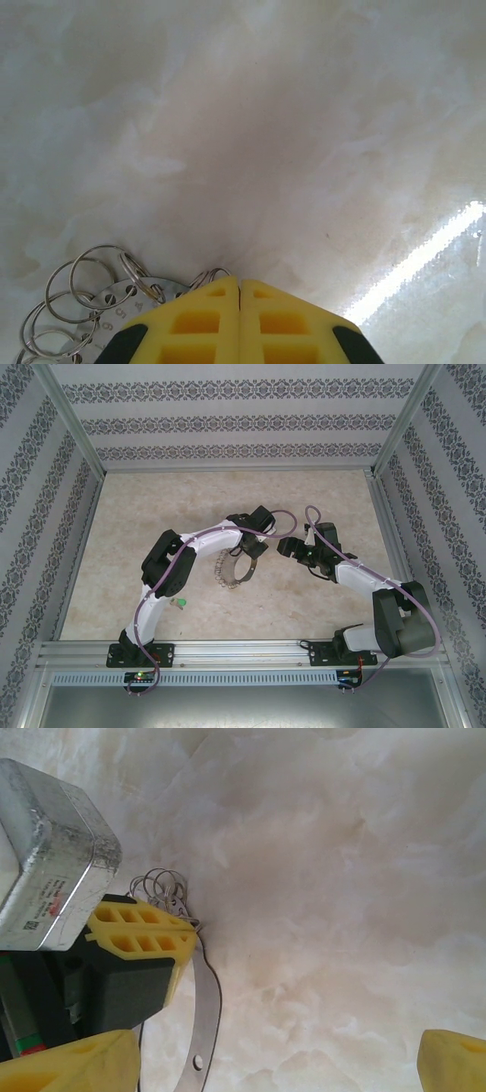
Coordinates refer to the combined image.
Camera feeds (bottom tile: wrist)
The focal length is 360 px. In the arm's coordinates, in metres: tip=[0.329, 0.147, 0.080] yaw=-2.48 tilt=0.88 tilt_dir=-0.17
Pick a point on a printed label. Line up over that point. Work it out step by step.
Printed label: at (49, 902)
Where the gripper would land: (387, 1017)
Error right in the image ~ -0.055 m
Error up in the image ~ 0.040 m
Image right, in the arm's axes = (cos(yaw), sin(yaw)) = (cos(-2.48), sin(-2.48)) = (-0.789, -0.614)
Image up, in the arm's axes = (-sin(yaw), cos(yaw)) = (0.614, -0.789)
Move = error right * image right + error up * image up = -0.055 * (-0.789, -0.614) + 0.040 * (0.614, -0.789) = (0.068, 0.002) m
Target = tip + move = (0.329, 0.147) + (0.068, 0.002) = (0.397, 0.149) m
Length of the move = sqrt(0.068**2 + 0.002**2) = 0.068 m
Lined up already (within 0.02 m)? 0.068 >= 0.02, so no
